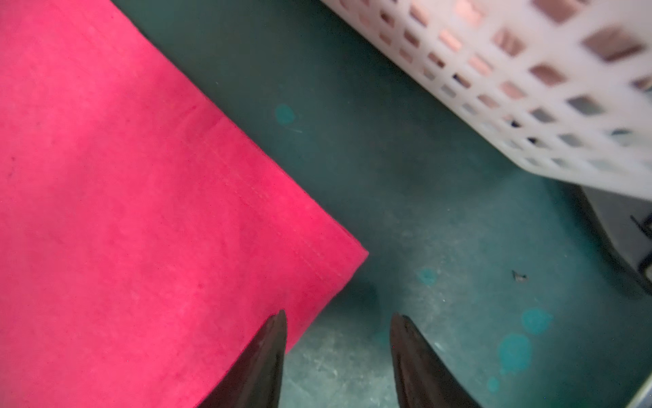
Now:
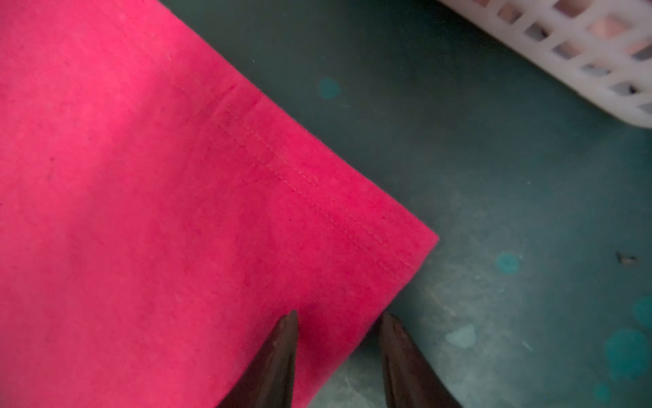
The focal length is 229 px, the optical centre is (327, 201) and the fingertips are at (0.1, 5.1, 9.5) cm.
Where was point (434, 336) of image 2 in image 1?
[362, 336]
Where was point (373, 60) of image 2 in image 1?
[325, 92]
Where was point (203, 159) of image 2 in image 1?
[165, 171]
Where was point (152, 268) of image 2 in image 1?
[111, 268]
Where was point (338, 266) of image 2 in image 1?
[281, 274]
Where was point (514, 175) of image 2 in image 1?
[436, 202]
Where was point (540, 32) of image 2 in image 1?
[451, 92]
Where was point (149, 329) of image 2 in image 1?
[106, 323]
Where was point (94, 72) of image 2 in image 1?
[60, 78]
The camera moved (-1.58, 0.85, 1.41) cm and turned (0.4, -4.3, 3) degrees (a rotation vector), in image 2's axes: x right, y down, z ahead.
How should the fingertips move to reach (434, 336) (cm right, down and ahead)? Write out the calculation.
Match in image 1: (362, 336)
Lens distortion: small
With the camera's turn undone = (362, 336) rotated by (-0.4, 4.3, -3) degrees = (387, 338)
Disparity in x = 387 - 434 = -47 px
Pixels from centre = 387 - 327 = 60 px
Depth = (focal length × move right - pixels from centre × move ahead) / disparity = (229 × (-1.58) - 60 × 1.41) / (-47) = (-361.82 - 84.6) / (-47) = -446.42 / (-47) = 9.5 cm
Right of the camera ≈ 4.4 cm
Down from the camera ≈ 5.2 cm
From the fingertips = (right, down, depth) - fingertips = (4.4, 5.2, 9.5) - (0.1, 5.1, 9.5) = (4.3, 0.1, 0.0) cm
Would the fingertips close on that exact spot? maybe
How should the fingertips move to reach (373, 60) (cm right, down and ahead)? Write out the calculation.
Match in image 1: (325, 92)
Lens distortion: small
With the camera's turn undone = (325, 92) rotated by (-0.4, 4.3, -3) degrees = (337, 94)
Disparity in x = 337 - 373 = -36 px
Pixels from centre = 337 - 327 = 10 px
Depth = (focal length × move right - pixels from centre × move ahead) / disparity = (229 × (-1.58) - 10 × 1.41) / (-36) = (-361.82 - 14.1) / (-36) = -375.92 / (-36) = 10.4 cm
Right of the camera ≈ 2.1 cm
Down from the camera ≈ -6.0 cm
From the fingertips = (right, down, depth) - fingertips = (2.1, -6.0, 10.4) - (0.1, 5.1, 9.5) = (2.0, -11.1, 0.9) cm
Would the fingertips close on that exact spot? no
